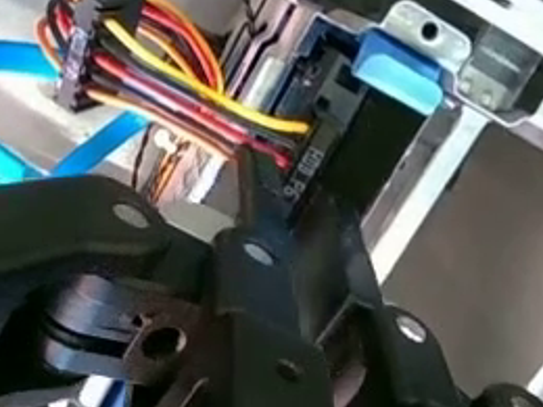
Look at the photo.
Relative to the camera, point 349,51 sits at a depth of 16.7 cm.
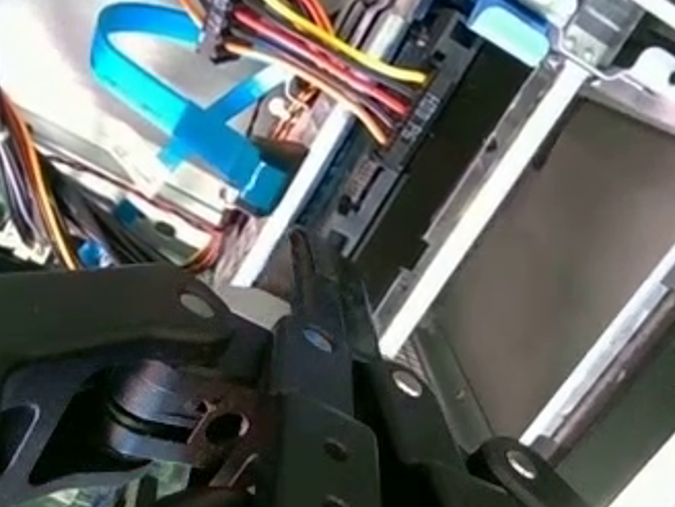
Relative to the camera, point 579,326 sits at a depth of 24.9 cm.
